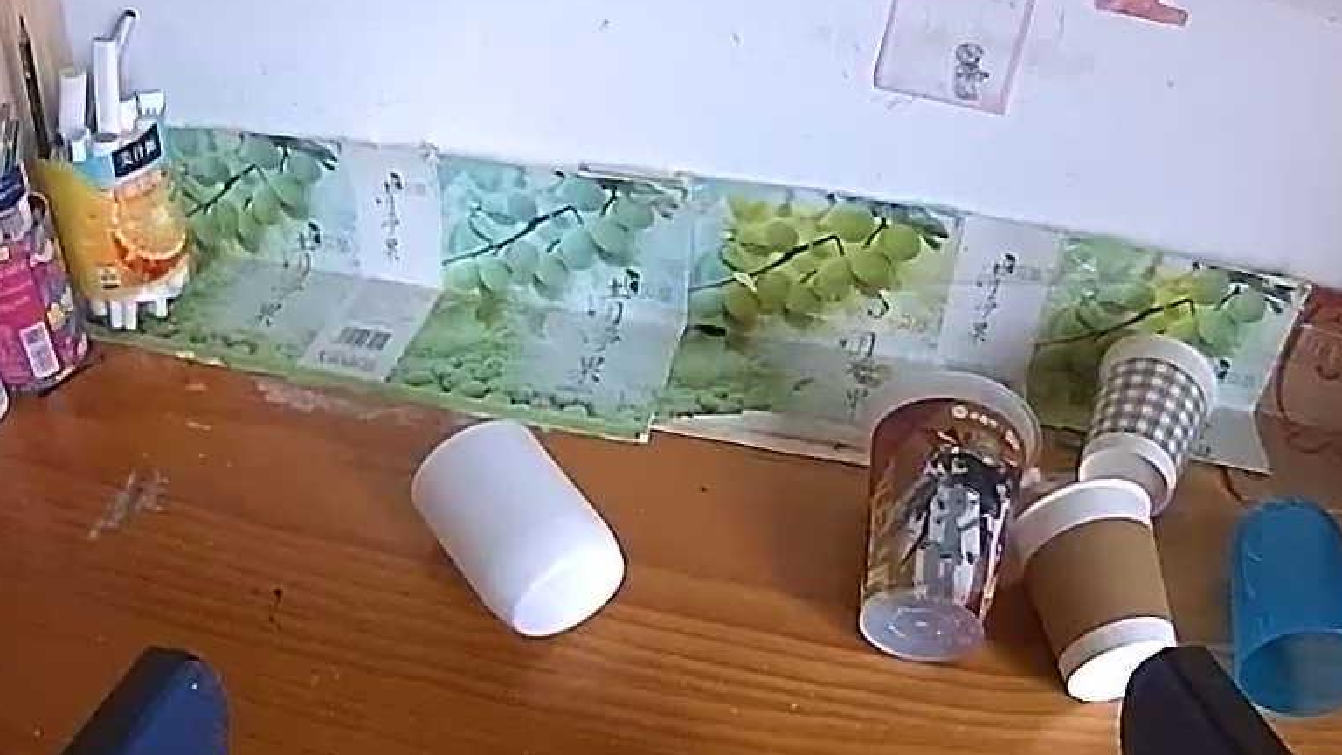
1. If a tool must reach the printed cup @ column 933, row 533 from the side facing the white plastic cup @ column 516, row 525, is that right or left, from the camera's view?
left
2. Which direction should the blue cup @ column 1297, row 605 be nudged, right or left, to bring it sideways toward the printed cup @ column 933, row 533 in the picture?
left
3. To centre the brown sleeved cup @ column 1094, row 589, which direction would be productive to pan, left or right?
right
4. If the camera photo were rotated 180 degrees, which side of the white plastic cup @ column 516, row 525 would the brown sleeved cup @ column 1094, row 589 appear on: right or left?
left
